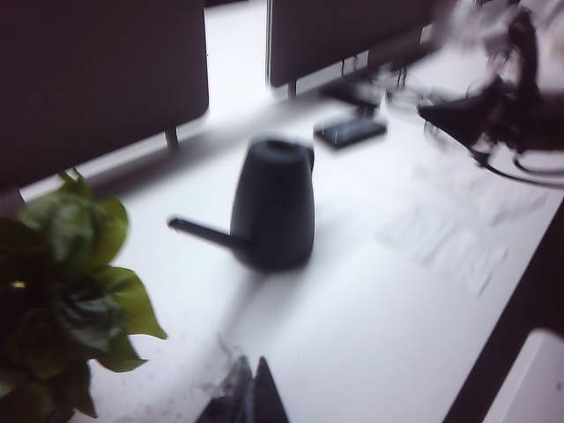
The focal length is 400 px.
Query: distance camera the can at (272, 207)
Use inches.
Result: 21.6 inches from the camera.
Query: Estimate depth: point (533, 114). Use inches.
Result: About 15.9 inches from the camera.
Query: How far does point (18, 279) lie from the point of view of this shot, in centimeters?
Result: Approximately 26.9 centimeters.
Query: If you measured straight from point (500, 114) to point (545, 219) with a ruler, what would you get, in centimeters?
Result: approx 45.4 centimeters
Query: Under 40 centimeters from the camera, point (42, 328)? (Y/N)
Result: Y
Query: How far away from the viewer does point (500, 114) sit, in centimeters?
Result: The camera is 40.9 centimeters from point (500, 114).
